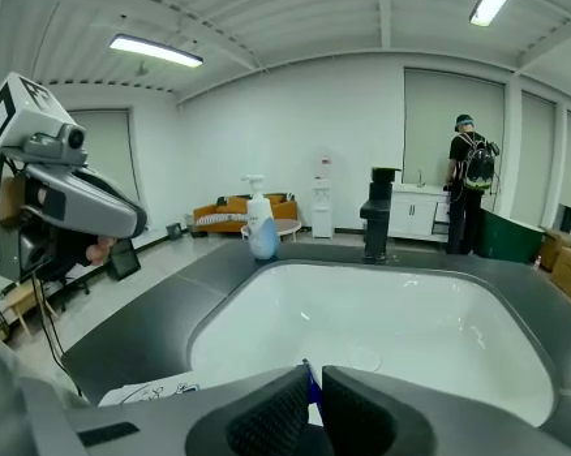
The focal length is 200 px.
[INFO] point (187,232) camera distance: 398.8 centimeters
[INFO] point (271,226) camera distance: 41.3 centimeters
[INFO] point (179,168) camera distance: 392.4 centimeters
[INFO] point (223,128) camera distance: 350.4 centimeters
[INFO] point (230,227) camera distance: 327.2 centimeters
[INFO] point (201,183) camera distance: 397.2 centimeters
